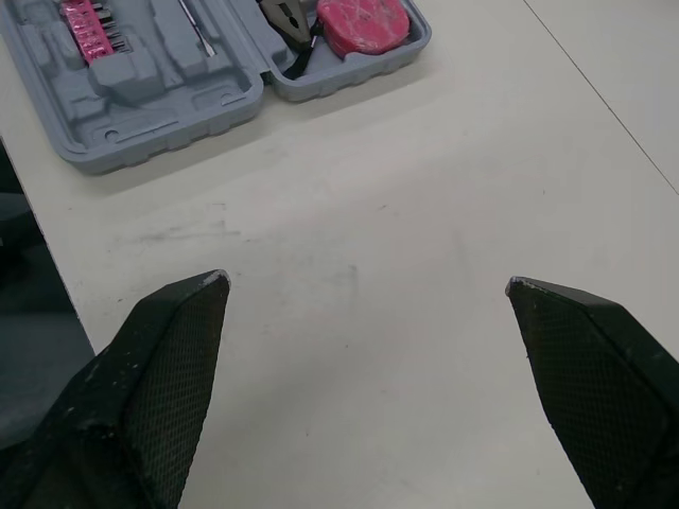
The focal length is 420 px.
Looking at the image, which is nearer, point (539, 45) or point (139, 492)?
point (139, 492)

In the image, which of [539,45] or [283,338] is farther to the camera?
[539,45]

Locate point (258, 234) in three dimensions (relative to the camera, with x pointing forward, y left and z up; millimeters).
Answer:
(239, 48, 14)

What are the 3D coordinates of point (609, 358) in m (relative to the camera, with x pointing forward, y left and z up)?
(0.066, -0.043, -0.016)

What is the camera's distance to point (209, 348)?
0.291ft

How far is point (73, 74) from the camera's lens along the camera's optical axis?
0.238 m

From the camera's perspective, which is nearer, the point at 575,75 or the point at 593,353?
the point at 593,353

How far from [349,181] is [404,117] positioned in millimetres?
65

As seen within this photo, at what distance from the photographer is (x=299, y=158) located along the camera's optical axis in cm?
25.7

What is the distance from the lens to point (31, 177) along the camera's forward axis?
225 mm

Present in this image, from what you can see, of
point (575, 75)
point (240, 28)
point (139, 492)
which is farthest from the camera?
point (575, 75)

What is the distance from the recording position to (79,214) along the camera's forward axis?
224mm

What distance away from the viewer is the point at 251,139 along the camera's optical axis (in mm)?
255

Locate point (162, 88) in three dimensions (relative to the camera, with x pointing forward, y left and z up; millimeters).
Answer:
(246, 107, 103)

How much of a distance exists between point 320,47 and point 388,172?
100mm

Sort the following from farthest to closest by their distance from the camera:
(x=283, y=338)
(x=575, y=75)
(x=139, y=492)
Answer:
(x=575, y=75), (x=283, y=338), (x=139, y=492)

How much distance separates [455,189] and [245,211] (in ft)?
0.443

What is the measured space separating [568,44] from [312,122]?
0.234 metres

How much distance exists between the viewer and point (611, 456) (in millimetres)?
67

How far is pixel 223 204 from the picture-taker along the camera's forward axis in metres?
0.240

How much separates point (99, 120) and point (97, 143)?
1.6cm

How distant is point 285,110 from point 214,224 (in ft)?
0.291

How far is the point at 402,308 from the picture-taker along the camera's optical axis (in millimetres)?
239
